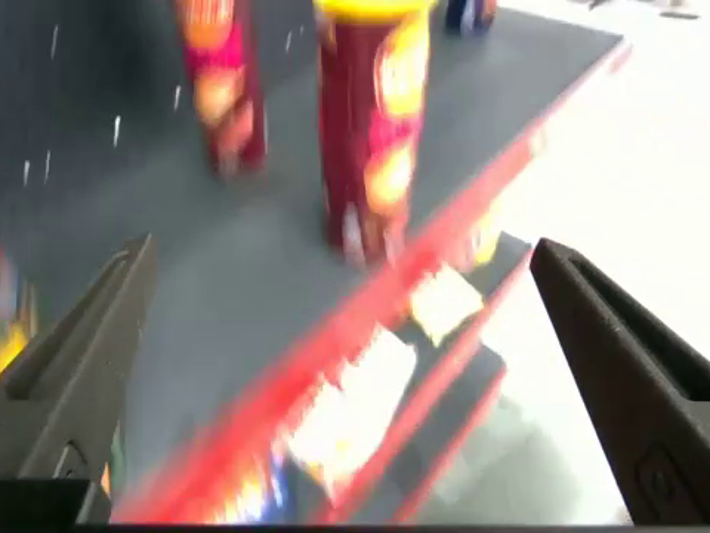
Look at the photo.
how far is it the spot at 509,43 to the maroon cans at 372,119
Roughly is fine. 456 mm.
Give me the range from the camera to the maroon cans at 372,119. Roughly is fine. 312 mm.
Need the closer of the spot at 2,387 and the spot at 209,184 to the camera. The spot at 2,387.
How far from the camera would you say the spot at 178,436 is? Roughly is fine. 288 mm.
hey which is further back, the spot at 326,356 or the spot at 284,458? The spot at 284,458.
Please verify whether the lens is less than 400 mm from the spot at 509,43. Nope.
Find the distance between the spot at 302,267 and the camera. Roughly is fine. 390 mm.
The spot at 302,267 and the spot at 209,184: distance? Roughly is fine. 156 mm.
